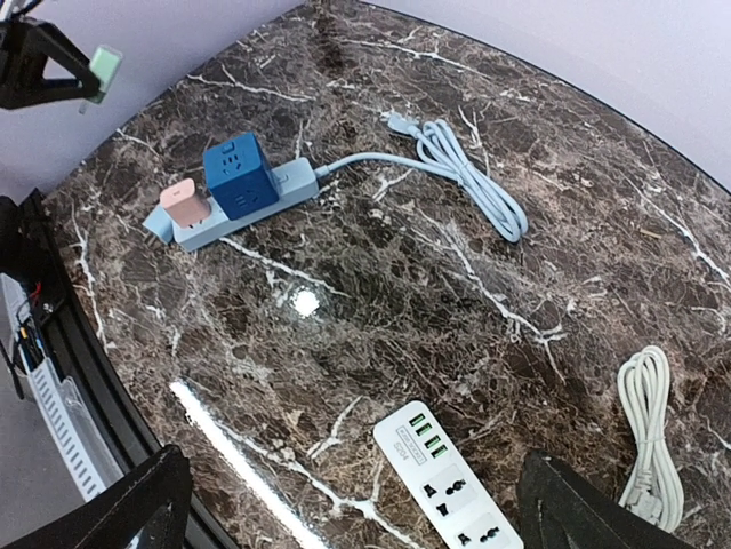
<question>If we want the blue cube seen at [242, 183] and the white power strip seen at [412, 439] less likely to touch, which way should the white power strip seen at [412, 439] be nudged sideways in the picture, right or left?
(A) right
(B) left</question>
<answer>(A)</answer>
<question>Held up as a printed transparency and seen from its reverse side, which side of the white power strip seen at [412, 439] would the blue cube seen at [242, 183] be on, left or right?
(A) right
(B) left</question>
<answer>(A)</answer>
